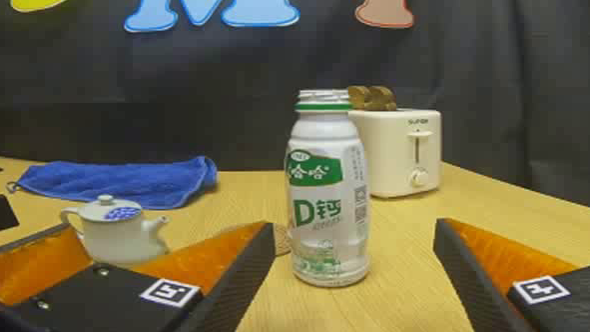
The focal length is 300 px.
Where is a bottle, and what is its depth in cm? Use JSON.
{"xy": [325, 161], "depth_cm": 21.3}
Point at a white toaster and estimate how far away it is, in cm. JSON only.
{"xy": [400, 134], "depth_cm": 43.7}
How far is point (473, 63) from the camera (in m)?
0.675
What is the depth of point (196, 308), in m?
0.067
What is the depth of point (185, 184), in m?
0.430
